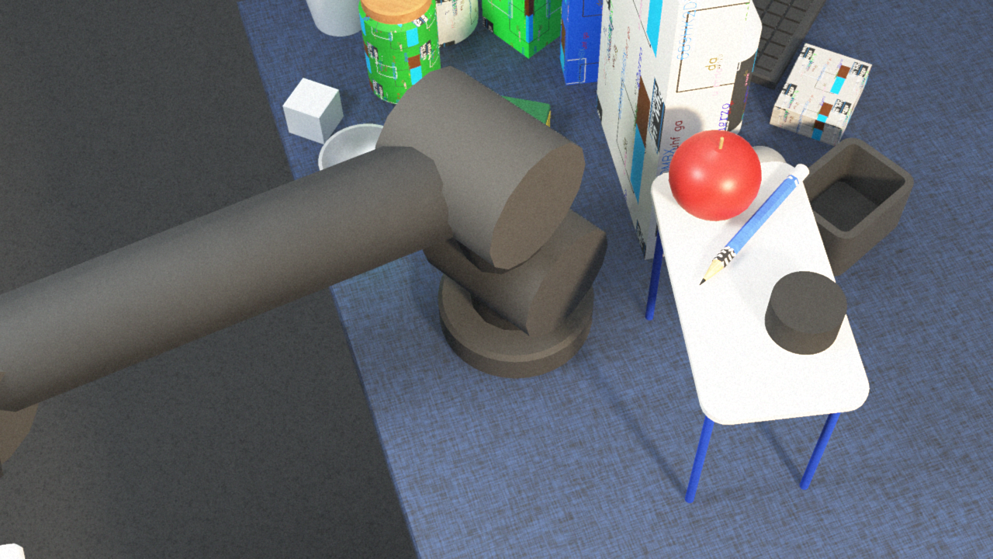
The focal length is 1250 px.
Query: The box at (820, 95) — depth?
a. 119.5 cm b. 34.0 cm c. 63.8 cm
Result: a. 119.5 cm
Query: Given the cube at (313, 111) and the pencil at (755, 221), return the one closer to the camera.
a. the pencil b. the cube
Result: a. the pencil
Query: Camera-to-cap at (805, 312) range?
a. 173.7 cm b. 85.1 cm c. 354.5 cm
Result: b. 85.1 cm
Query: I'd like the distance from the camera to the surface at (221, 279).
a. 82.6 cm b. 174.9 cm c. 39.0 cm d. 370.2 cm
Result: a. 82.6 cm
